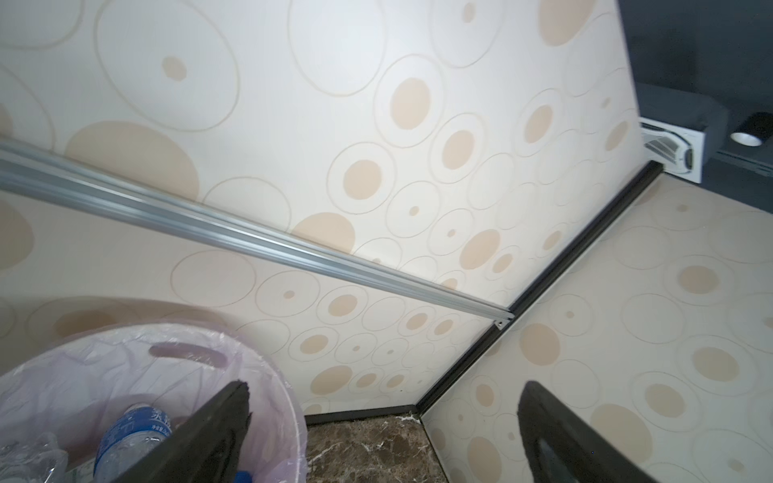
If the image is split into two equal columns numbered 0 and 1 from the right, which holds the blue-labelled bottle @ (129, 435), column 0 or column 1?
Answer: column 1
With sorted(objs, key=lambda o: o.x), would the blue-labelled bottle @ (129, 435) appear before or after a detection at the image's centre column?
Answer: before
